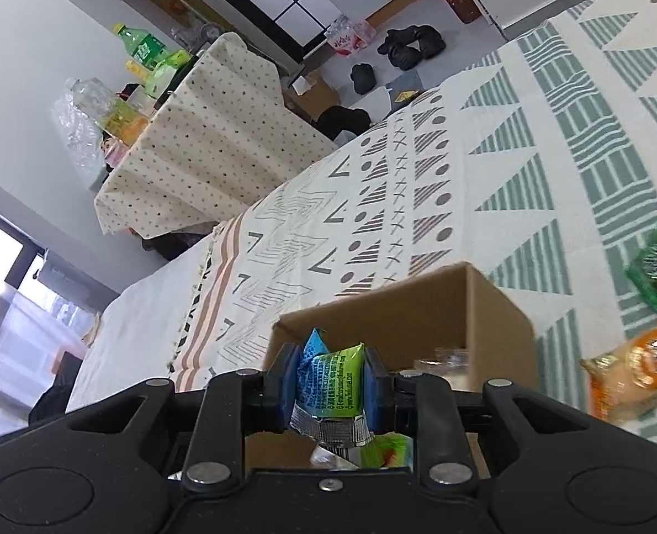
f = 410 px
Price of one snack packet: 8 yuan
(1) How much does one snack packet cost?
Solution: 8 yuan
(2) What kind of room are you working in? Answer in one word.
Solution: Bedroom
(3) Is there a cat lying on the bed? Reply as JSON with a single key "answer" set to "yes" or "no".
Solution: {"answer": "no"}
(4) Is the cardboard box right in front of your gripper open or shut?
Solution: It is open
(5) Which object lies further away from the lens, point (x=403, y=112) or the blue-green snack packet at (x=333, y=383)?
Solution: It would be point (x=403, y=112).
(6) From this vantage point, how far off is the blanket at (x=568, y=157), in m?
Solution: Close to 0.3 m.
